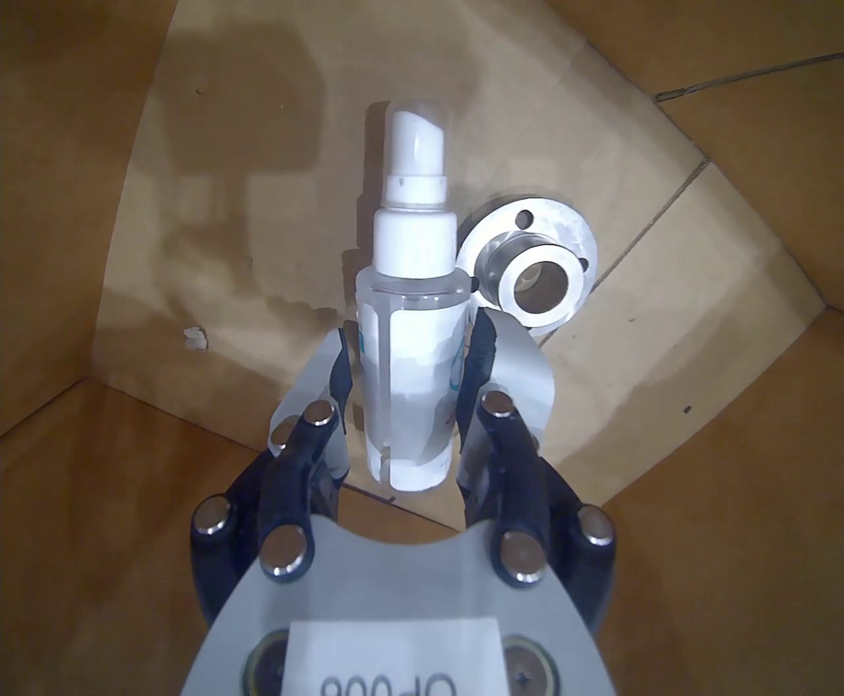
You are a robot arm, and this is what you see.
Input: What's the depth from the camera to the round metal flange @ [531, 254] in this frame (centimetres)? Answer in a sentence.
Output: The camera is 10.3 centimetres from the round metal flange @ [531, 254].
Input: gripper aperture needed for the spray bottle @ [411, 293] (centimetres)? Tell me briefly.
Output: About 3.5 centimetres, judging by the image.
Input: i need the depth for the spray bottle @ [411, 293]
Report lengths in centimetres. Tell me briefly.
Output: Roughly 9.1 centimetres.
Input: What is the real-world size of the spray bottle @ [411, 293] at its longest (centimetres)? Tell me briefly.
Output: 12.7 centimetres end to end.
